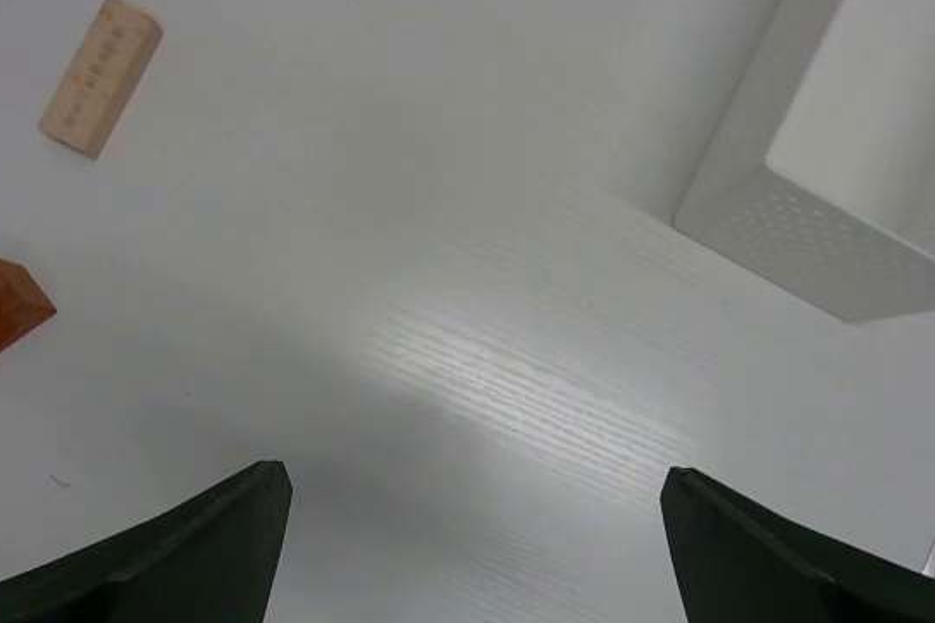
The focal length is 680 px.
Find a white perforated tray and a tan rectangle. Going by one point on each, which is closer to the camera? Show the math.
White perforated tray: pixel (858, 179), depth ≈ 37.6 cm
Tan rectangle: pixel (116, 50), depth ≈ 32.8 cm
Depths: 32.8 < 37.6
Answer: tan rectangle
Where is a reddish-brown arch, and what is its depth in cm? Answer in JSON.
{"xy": [6, 305], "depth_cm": 30.8}
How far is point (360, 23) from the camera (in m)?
0.353
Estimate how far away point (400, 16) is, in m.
0.355
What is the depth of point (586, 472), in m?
0.361
